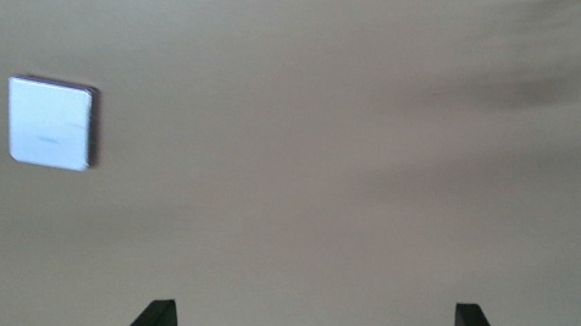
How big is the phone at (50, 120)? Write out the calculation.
True size ~ 8.7 cm
Edges: (46, 165), (55, 81)
Size in the image = sqrt((55 - 46)**2 + (165 - 81)**2) = 84 px
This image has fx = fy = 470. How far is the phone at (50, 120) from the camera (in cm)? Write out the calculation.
Depth = focal length * true size / size in the image = 470 * 8.7 / 84 = 48.7 cm
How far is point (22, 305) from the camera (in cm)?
54.3
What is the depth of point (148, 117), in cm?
47.7
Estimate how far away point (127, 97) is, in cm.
47.1
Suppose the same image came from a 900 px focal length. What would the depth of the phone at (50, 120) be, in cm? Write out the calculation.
Depth = focal length * true size / size in the image = 900 * 8.7 / 84 = 93.2 cm
